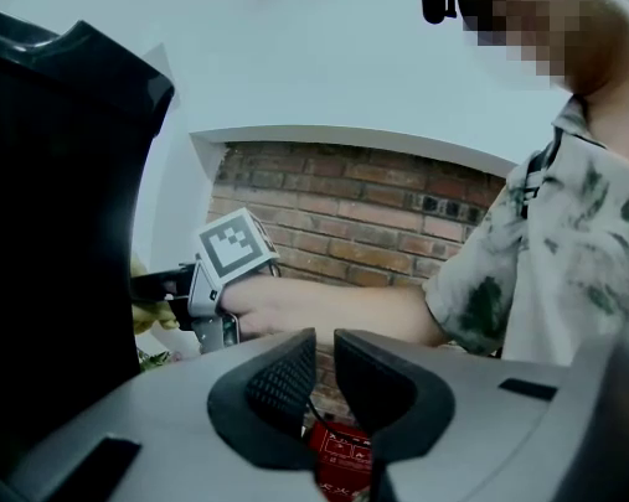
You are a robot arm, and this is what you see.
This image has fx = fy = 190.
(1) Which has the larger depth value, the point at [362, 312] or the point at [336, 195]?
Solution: The point at [336, 195]
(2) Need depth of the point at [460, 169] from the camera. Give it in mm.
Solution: 412 millimeters
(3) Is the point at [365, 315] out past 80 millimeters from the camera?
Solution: Yes
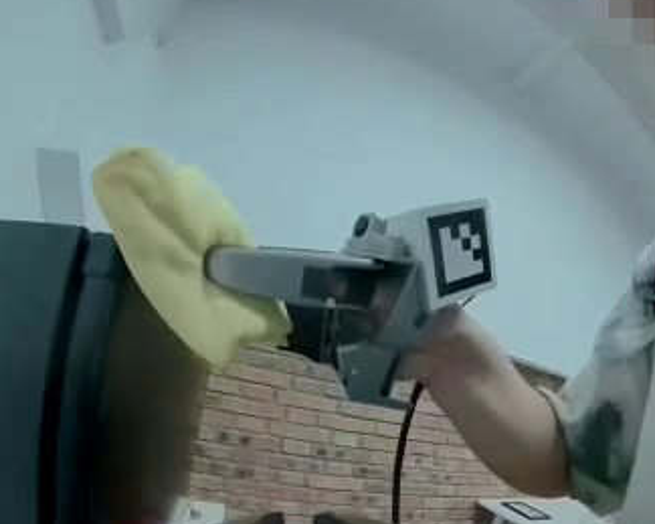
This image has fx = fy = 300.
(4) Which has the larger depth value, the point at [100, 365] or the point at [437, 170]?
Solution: The point at [437, 170]
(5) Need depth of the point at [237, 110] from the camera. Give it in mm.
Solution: 1146 millimeters
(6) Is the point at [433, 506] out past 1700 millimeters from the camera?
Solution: No
